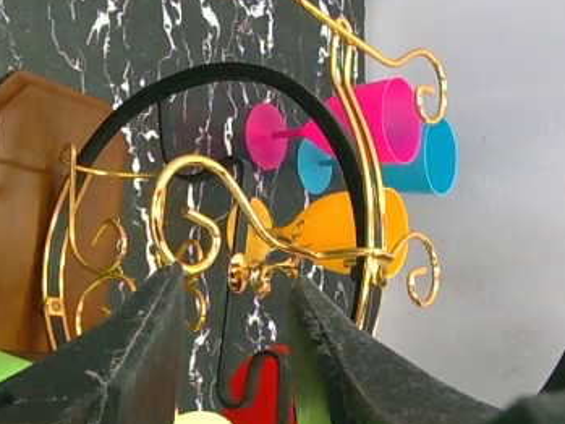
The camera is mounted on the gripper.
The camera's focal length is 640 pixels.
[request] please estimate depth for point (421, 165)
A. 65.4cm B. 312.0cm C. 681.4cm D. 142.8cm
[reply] A
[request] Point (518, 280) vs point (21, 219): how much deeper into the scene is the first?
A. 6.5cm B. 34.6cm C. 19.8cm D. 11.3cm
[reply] B
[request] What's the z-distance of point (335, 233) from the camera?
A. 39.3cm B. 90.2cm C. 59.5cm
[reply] C
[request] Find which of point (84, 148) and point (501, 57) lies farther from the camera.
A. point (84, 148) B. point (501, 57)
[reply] B
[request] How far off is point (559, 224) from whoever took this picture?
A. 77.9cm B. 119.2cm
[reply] A
